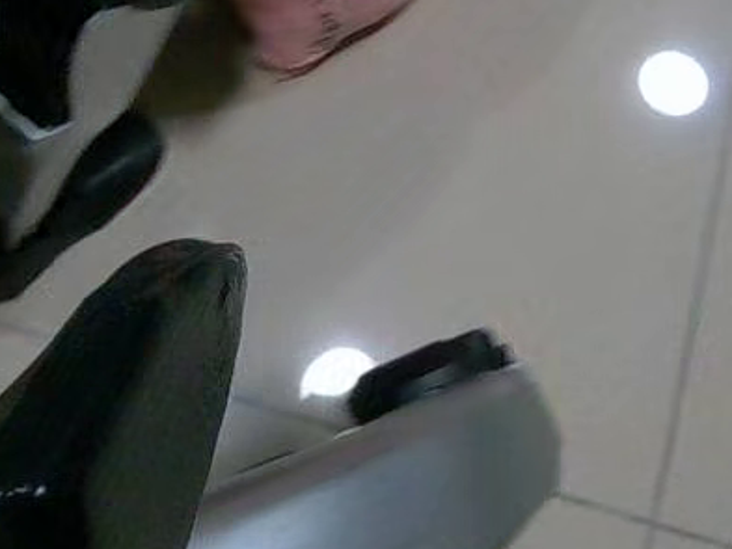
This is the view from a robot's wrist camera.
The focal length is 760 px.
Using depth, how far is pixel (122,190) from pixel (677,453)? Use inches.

Around 19.7 in.

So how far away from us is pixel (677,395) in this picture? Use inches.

Around 24.9 in.

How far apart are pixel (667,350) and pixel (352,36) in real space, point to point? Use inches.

Around 15.2 in.

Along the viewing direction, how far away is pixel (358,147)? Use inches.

Around 25.3 in.

